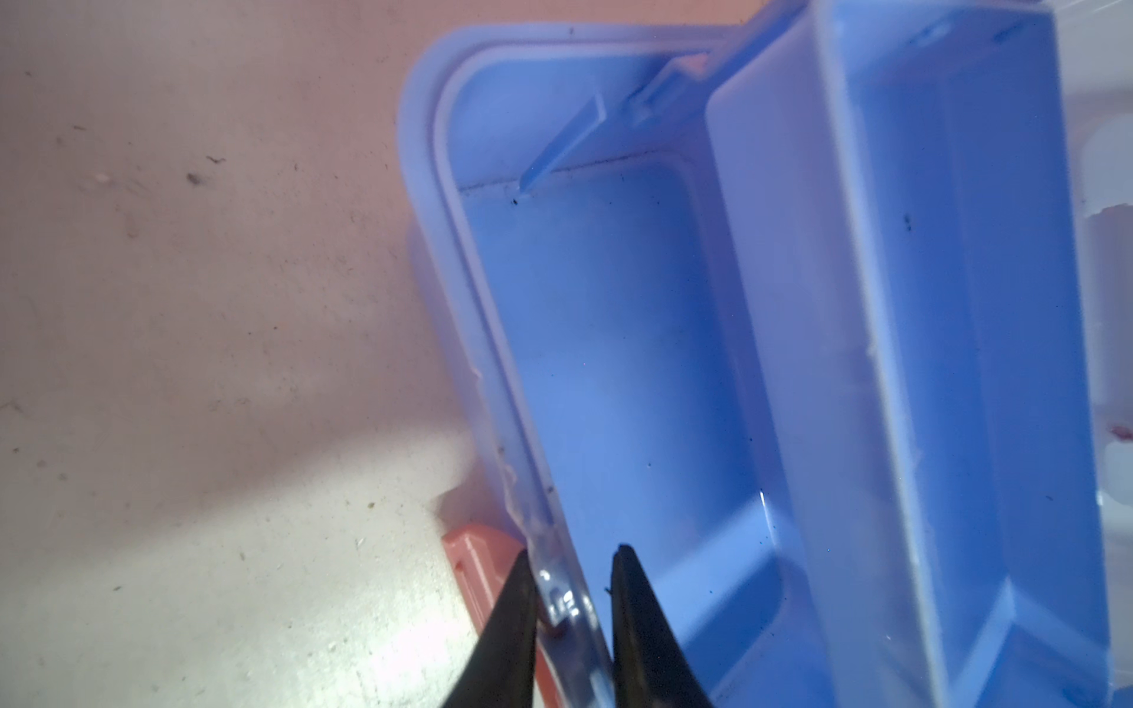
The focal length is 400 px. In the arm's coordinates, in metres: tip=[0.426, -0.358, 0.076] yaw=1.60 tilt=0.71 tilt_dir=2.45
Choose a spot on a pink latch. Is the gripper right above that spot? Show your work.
Pink latch: at (472, 552)
Where the gripper would land: (566, 576)
Gap right in the image ≈ -0.008 m
Gap up in the image ≈ -0.012 m, ignoring height (the point only appears above the landing spot because of the viewpoint)
Image right, in the arm's axes = (cos(yaw), sin(yaw)) = (cos(1.60), sin(1.60)) = (-0.029, 1.000)
Image up, in the arm's axes = (-sin(yaw), cos(yaw)) = (-1.000, -0.029)
Move = gap right × image right + gap up × image up = -0.008 × (-0.029, 1.000) + (-0.012) × (-1.000, -0.029) = (0.012, -0.008) m
New position = tip + move = (0.426, -0.358) + (0.012, -0.008) = (0.438, -0.366) m
Distance to move = √(0.012² + (-0.008)²) = 0.014 m
Lined up (within 0.02 m)? 0.014 < 0.02, so yes
